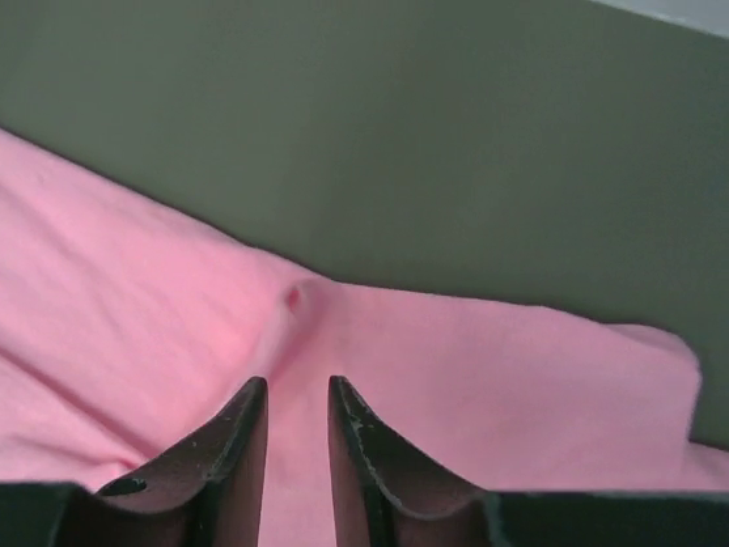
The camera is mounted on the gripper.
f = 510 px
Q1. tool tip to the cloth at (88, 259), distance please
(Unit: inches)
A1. 6.3 inches

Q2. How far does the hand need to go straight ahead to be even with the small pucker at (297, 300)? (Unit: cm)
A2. 7.0 centimeters

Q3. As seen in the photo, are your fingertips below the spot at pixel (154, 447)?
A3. Nope

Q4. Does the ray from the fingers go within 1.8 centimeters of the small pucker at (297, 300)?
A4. Nope

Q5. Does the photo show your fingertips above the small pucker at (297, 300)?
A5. Nope

